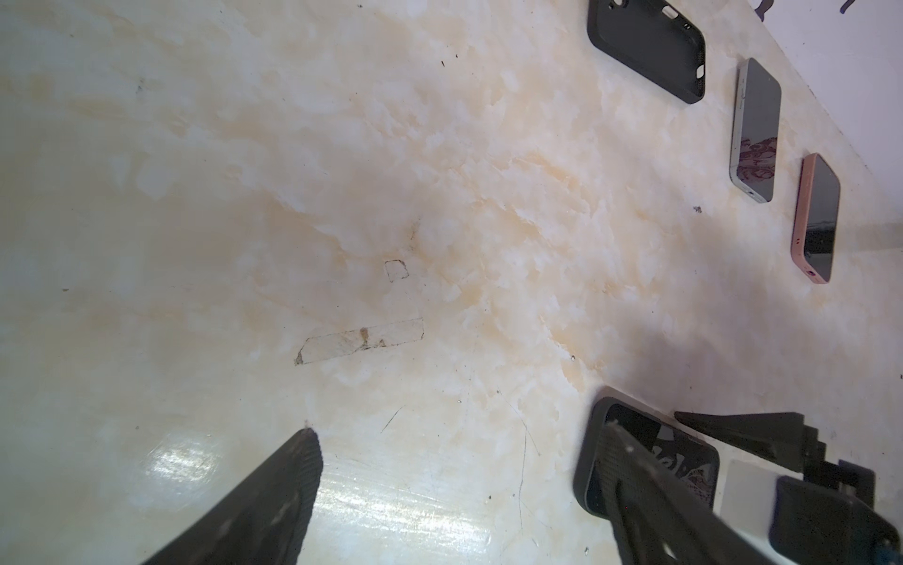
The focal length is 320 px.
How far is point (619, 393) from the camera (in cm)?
24.7
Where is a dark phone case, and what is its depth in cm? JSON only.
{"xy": [656, 44], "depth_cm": 30.1}
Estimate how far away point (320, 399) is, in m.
0.163
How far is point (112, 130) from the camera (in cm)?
13.9
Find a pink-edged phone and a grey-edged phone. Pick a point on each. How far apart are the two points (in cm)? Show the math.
Pink-edged phone: at (819, 183), depth: about 39.9 cm
Grey-edged phone: at (757, 110), depth: about 35.6 cm
Offset in the image plane: about 13.8 cm
Depth offset = 39.9 - 35.6 = 4.3 cm
Total distance = sqrt(offset in the image plane^2 + depth offset^2) = sqrt(13.8^2 + 4.3^2) = 14.5 cm
